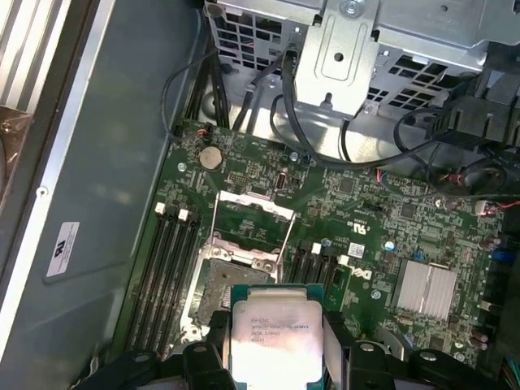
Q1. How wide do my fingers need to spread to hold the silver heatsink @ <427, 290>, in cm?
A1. A gripper closing on the silver heatsink @ <427, 290> needs an opening of about 4.6 cm.

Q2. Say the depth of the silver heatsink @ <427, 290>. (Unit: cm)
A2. From where the picture was taken, the silver heatsink @ <427, 290> is about 27.0 cm away.

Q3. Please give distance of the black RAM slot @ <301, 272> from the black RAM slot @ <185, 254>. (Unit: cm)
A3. The actual distance between the black RAM slot @ <301, 272> and the black RAM slot @ <185, 254> is close to 10.1 cm.

